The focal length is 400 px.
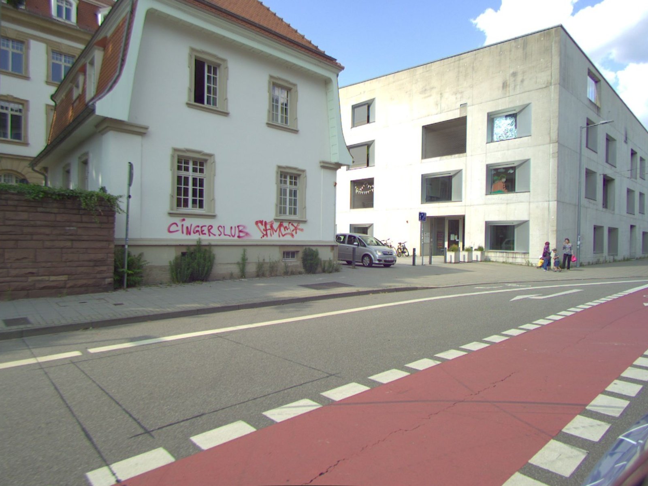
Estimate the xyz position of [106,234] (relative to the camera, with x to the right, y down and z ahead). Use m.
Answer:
(-5.41, -0.21, 9.80)

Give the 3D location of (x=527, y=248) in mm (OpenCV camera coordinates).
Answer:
(12411, 288, 24998)

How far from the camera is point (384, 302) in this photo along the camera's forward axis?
33.4ft

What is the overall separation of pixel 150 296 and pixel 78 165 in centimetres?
684

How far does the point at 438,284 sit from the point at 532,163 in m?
14.7

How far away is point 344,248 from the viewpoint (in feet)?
67.2

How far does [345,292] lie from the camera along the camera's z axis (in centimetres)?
1137

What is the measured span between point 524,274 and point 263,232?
12673mm

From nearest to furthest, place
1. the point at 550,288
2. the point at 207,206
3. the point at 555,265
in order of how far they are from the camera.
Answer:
the point at 207,206
the point at 550,288
the point at 555,265

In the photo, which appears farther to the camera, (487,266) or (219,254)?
(487,266)

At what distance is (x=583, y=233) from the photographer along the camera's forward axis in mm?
25508

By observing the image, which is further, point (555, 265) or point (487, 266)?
point (555, 265)

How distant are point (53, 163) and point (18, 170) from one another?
495 inches

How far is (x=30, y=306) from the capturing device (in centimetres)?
787

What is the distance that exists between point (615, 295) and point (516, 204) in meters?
14.5

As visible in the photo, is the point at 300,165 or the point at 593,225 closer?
the point at 300,165

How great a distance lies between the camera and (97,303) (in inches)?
337

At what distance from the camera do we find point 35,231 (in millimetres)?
8760

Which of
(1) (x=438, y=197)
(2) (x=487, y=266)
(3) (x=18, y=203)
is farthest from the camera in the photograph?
(1) (x=438, y=197)

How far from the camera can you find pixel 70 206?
919cm

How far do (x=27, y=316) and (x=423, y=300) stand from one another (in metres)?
8.57

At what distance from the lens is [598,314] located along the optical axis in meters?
8.64

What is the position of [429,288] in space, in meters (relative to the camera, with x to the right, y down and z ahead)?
(3.49, 1.44, 13.48)
